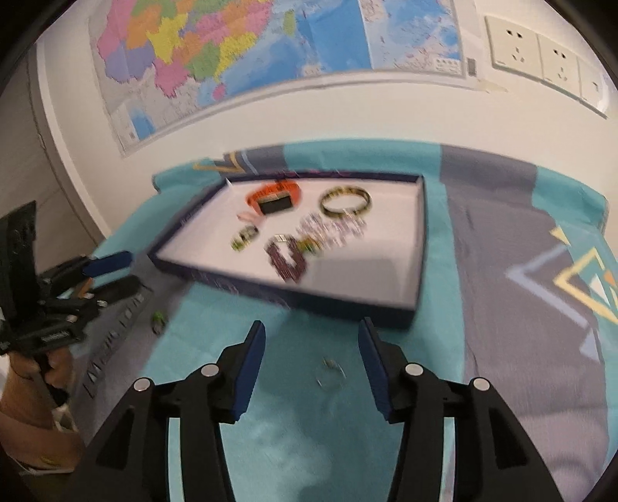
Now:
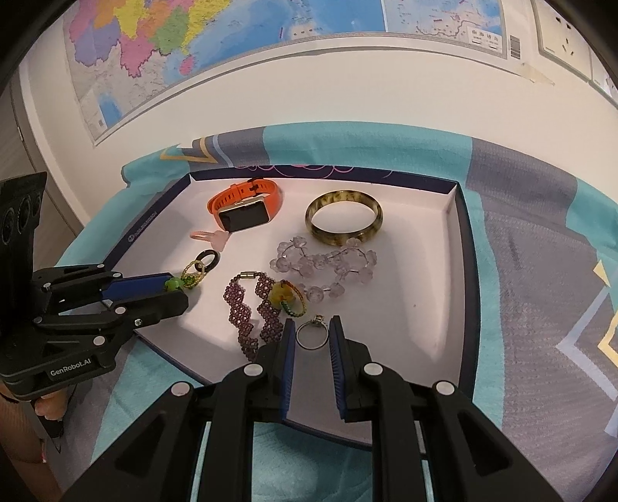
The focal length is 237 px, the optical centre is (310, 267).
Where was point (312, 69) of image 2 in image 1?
[319, 100]
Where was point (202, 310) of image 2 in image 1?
[249, 261]
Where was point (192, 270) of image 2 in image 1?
[239, 240]
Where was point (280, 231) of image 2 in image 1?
[302, 213]
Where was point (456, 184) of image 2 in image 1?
[420, 177]
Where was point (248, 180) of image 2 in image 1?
[275, 182]
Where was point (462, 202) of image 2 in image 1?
[424, 189]
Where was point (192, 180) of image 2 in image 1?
[228, 183]
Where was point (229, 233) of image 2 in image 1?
[264, 215]
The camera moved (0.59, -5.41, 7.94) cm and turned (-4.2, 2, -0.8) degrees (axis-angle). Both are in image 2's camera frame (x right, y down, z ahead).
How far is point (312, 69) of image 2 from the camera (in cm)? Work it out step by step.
In image 1: (319, 100)
Lens distortion: too large to triangulate
Depth by eye: about 20.0 cm
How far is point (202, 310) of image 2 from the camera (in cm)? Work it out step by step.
In image 1: (249, 261)
Lens distortion: too large to triangulate
Depth by eye: about 15.3 cm
